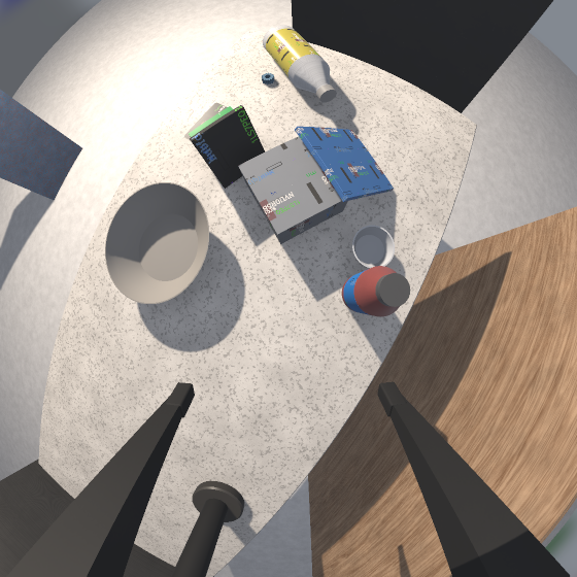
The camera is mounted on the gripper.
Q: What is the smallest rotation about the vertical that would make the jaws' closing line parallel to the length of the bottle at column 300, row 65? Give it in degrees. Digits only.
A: 65
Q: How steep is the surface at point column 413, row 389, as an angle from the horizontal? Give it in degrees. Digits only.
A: 90
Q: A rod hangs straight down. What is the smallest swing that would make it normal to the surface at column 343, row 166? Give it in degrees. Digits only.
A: 35
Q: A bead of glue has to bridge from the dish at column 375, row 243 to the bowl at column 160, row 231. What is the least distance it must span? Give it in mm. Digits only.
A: 183
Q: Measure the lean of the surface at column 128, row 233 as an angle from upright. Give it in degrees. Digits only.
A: 37
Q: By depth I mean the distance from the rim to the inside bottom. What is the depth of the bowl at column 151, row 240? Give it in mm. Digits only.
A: 47
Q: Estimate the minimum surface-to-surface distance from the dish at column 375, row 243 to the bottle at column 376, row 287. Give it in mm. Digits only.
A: 6
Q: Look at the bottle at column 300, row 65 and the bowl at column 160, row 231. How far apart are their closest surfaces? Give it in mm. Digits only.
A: 242
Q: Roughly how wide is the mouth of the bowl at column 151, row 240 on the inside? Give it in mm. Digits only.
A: 167
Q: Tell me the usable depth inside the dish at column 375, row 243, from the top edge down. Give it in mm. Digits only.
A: 20
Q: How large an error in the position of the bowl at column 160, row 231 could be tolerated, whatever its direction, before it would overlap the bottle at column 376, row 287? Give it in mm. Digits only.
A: 179
